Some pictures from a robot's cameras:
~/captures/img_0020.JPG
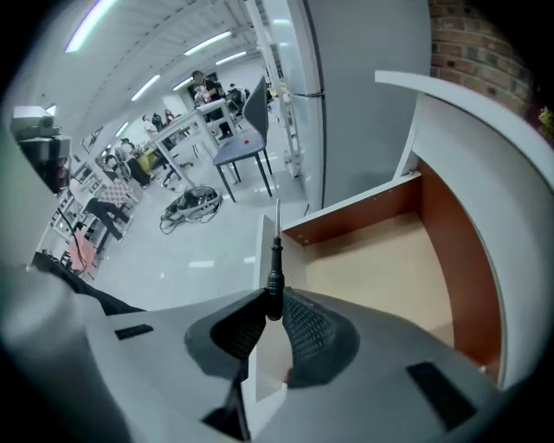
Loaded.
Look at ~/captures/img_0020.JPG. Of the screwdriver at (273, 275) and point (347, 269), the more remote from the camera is point (347, 269).
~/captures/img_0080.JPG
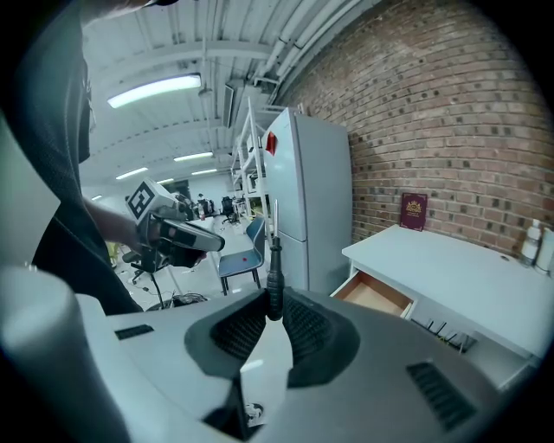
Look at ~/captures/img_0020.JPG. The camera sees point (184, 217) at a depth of 114.4 centimetres.
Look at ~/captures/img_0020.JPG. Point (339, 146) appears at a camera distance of 45.1 centimetres.
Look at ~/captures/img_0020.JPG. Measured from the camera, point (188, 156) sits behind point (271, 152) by 93.2 centimetres.
